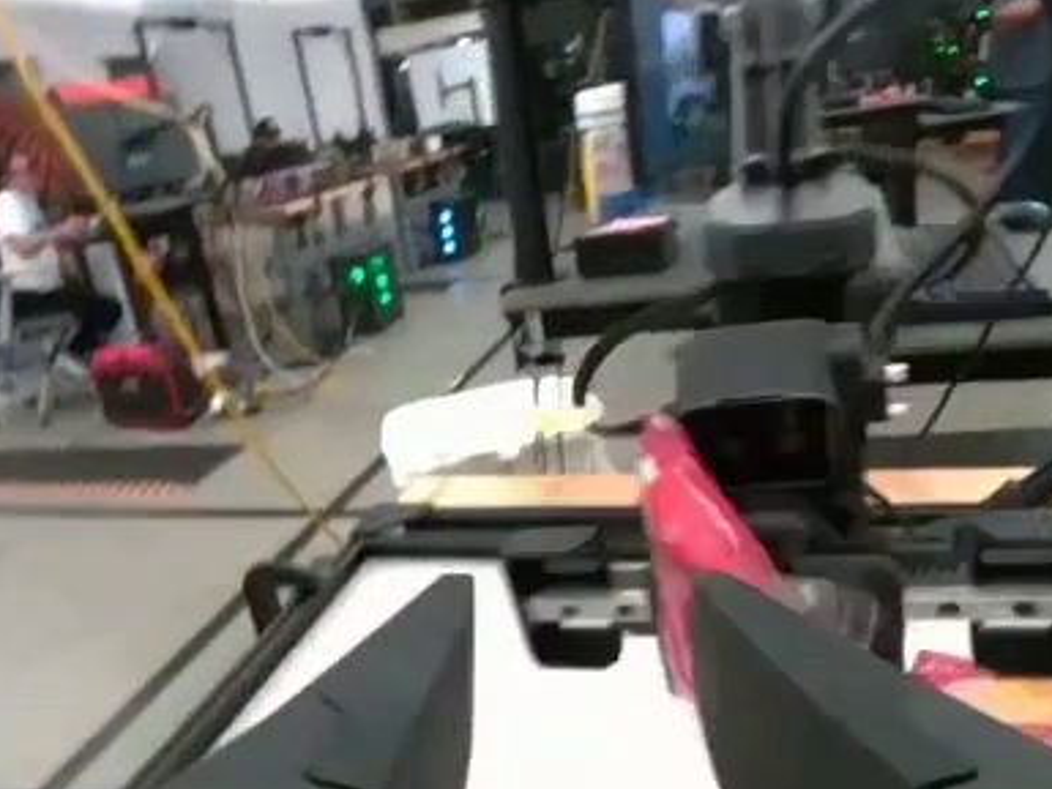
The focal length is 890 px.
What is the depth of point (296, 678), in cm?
66.2
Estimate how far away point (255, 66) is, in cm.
523.2
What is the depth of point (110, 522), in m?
3.385
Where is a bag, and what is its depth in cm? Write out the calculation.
Pixel: (154, 397)
Endpoints: (97, 386), (203, 386)
Size in pixels = 203 - 97 = 106 px
Actual size: about 51.7 cm
Depth = focal length * actual size / size in pixels = 890 * 51.7 / 106 = 434.1 cm
